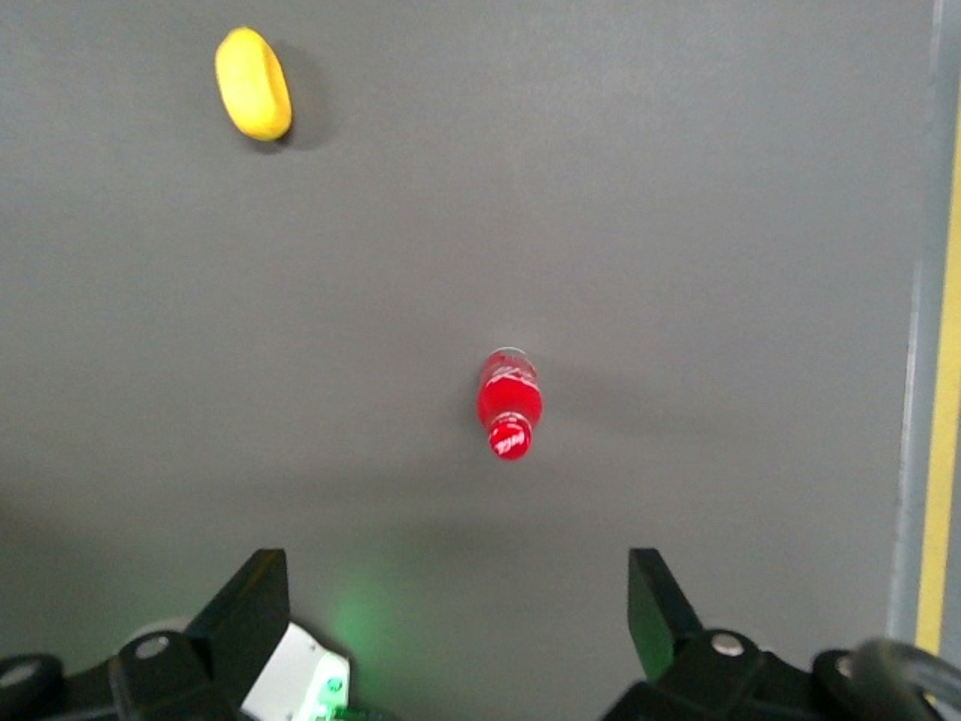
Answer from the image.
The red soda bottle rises 19.7 centimetres from the table.
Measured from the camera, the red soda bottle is 41.2 centimetres away.
